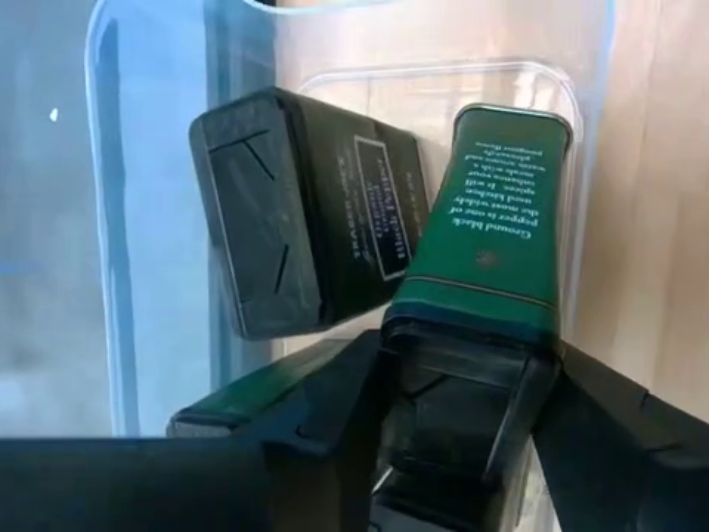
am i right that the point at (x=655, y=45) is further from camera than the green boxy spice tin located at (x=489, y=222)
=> yes
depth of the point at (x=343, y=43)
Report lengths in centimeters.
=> 18.9 cm, roughly.
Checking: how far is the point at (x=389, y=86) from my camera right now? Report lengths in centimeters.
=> 18.0 cm, roughly.
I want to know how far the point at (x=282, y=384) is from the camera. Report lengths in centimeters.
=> Maybe 15.0 cm.
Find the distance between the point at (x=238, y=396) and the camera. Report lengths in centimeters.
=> The point at (x=238, y=396) sits about 14.5 cm away.
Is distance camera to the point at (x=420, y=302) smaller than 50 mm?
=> no
